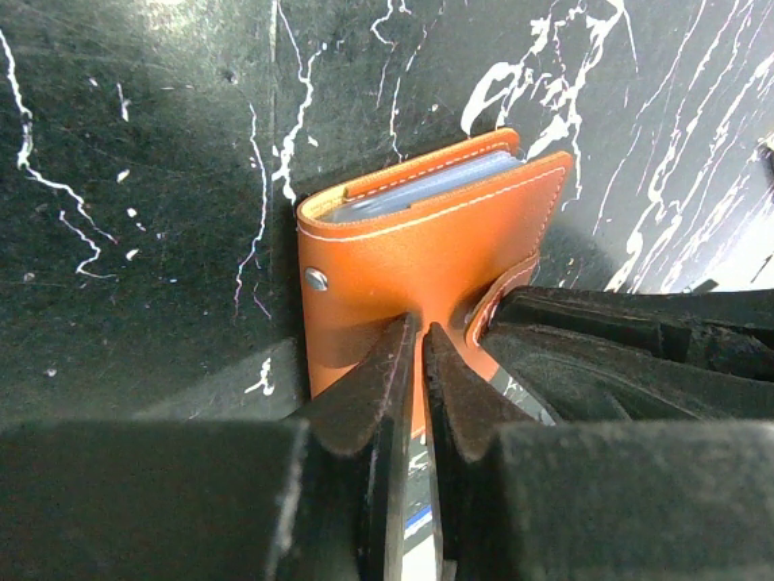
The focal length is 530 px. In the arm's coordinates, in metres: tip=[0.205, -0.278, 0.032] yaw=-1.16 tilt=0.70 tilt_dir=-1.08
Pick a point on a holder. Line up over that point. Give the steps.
Holder: at (419, 237)
Spot straight below the gripper: (380, 292)
Offset right in the image: about 0.002 m
Offset up in the image: about 0.034 m
Image right, in the arm's axes = (cos(yaw), sin(yaw)) = (cos(-1.16), sin(-1.16)) = (0.399, -0.917)
Image up, in the arm's axes = (-sin(yaw), cos(yaw)) = (0.917, 0.399)
Move = offset right * image right + offset up * image up = 0.002 * (0.399, -0.917) + 0.034 * (0.917, 0.399) = (0.032, 0.012) m
New position = tip + move = (0.205, -0.278) + (0.032, 0.012) = (0.237, -0.266) m
Distance to move = sqrt(0.032^2 + 0.012^2) = 0.034 m
Lined up already (within 0.02 m)? 0.034 >= 0.02, so no
